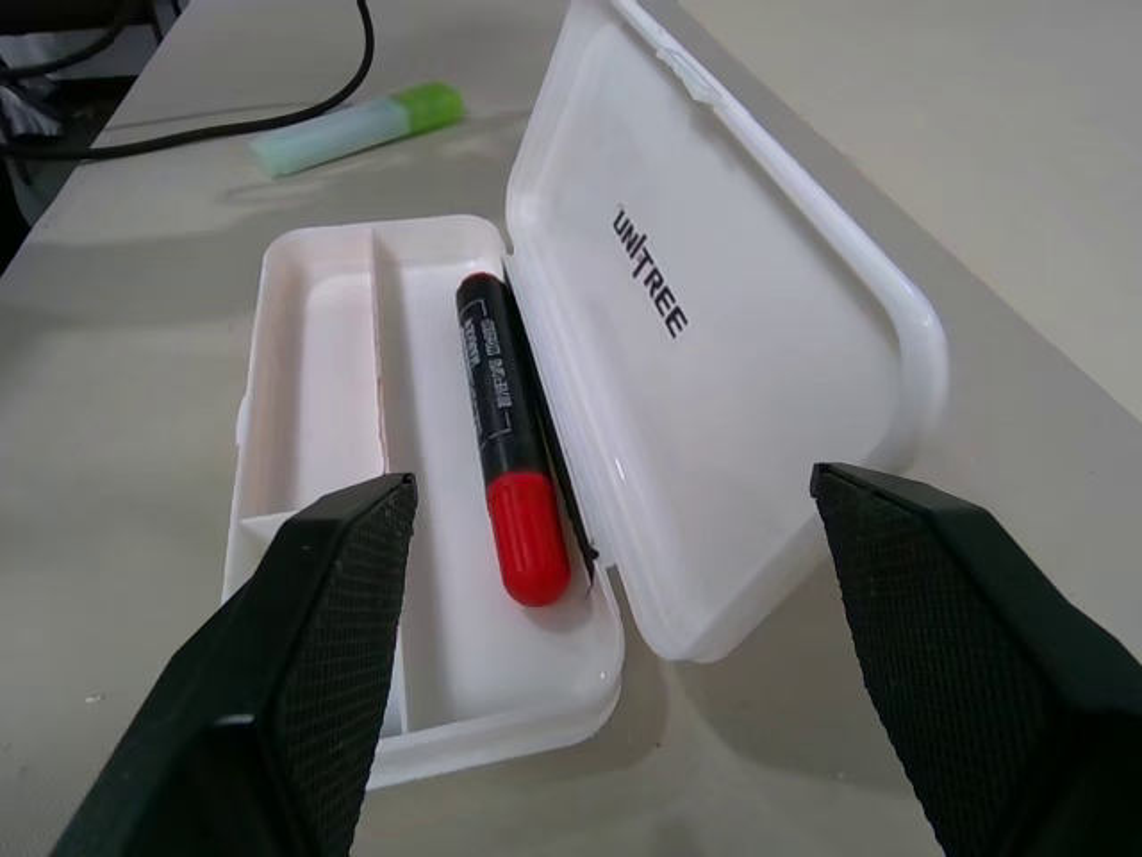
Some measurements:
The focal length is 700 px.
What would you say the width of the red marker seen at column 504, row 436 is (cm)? 1.7 cm
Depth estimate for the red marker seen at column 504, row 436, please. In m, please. 0.180 m
